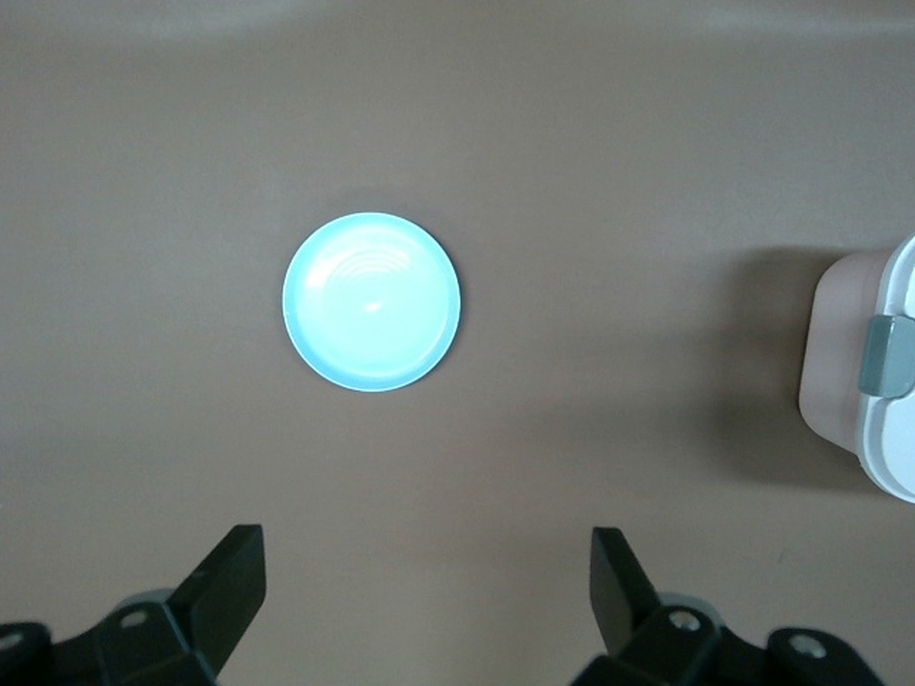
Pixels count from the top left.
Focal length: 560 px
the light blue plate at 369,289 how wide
18.6 centimetres

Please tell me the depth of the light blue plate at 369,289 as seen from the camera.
58.6 centimetres

